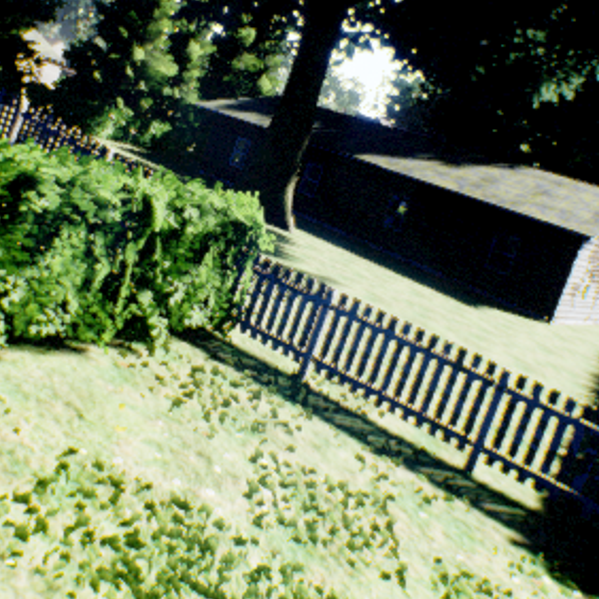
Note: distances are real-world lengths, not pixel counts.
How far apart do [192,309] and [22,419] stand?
3328 mm

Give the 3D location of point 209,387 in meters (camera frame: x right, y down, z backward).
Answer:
(-1.13, 1.01, -8.52)

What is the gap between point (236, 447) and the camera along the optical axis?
24.1 ft

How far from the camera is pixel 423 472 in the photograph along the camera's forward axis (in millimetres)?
8597

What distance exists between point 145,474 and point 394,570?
2.24 meters

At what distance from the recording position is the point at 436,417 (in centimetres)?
939

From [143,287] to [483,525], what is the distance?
15.2ft

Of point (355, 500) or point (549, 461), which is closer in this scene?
point (355, 500)

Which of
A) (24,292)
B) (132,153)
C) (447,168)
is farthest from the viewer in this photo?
(132,153)

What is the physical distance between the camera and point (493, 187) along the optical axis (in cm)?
2837

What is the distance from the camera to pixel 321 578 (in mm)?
5784

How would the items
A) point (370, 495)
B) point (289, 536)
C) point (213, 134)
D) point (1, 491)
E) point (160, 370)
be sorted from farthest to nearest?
point (213, 134), point (160, 370), point (370, 495), point (289, 536), point (1, 491)

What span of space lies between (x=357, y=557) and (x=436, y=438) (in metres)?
3.88

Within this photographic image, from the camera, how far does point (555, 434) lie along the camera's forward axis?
8.77 meters

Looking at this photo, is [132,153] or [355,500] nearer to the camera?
[355,500]

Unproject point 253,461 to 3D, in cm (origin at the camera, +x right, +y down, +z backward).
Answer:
(-49, 156, -715)

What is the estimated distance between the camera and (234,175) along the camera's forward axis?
118 ft

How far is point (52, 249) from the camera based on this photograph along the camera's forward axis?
6783 millimetres

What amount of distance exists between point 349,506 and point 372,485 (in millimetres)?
714

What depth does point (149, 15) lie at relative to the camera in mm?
37955

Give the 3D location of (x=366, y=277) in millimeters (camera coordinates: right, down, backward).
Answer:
(2047, -850, -21859)

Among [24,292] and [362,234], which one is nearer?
[24,292]

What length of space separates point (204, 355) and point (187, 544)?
4303 millimetres
